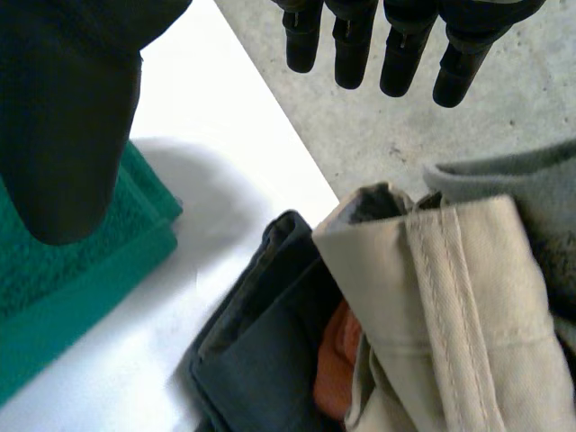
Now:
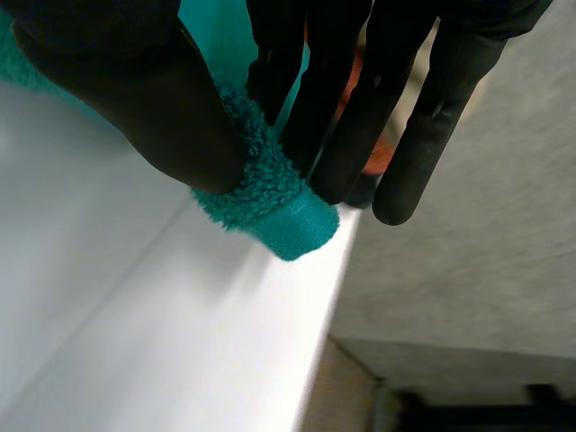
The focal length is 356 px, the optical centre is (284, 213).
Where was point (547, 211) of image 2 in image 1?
out of view
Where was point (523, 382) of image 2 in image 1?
out of view
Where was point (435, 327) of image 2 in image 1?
out of view
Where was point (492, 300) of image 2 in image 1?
out of view
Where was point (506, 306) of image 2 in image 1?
out of view
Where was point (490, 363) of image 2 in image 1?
out of view
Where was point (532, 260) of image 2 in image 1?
out of view
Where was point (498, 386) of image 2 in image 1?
out of view
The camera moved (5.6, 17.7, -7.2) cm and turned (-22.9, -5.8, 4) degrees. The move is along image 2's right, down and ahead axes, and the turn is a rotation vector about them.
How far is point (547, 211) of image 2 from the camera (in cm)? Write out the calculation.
Same point in image 1: out of view, so can't triangulate
Estimated depth: about 69.9 cm
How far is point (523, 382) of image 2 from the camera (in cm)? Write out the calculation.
Same point in image 1: out of view, so can't triangulate
Estimated depth: about 106.5 cm
